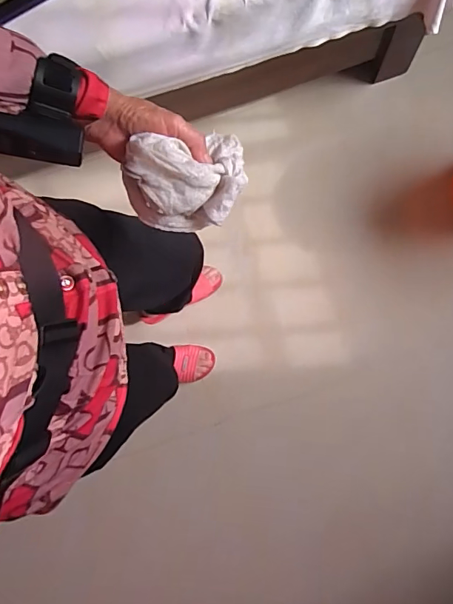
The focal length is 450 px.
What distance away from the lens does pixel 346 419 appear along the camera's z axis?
48.04 inches

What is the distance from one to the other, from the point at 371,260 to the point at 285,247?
0.23m

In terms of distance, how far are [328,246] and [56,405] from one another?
953 mm

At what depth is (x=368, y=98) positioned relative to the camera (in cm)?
119.8

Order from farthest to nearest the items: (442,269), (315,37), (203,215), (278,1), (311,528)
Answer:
1. (311,528)
2. (442,269)
3. (315,37)
4. (278,1)
5. (203,215)

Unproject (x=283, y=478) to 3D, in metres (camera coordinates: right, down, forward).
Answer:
(0.172, 0.473, 1.293)

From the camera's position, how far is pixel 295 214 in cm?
121.1

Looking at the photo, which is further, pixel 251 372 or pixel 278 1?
pixel 251 372

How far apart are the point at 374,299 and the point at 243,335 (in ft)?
1.16

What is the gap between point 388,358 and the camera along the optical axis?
1148 mm

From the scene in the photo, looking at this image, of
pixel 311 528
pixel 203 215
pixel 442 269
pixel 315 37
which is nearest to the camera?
pixel 203 215

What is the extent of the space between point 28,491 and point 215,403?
0.84 metres

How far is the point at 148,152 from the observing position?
385mm

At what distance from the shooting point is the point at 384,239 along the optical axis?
115.2 cm

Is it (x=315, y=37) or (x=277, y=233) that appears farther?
(x=277, y=233)

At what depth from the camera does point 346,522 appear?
1237mm

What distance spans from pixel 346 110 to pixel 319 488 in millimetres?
1065

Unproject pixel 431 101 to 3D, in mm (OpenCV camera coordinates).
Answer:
(592, -579, 1167)

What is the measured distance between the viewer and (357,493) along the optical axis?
1.24 meters

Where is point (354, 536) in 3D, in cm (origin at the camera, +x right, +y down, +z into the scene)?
(34.8, 59.9, 122.7)

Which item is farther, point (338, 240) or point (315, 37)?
point (338, 240)

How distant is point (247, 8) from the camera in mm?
783

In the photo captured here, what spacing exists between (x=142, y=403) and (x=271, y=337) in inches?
17.90
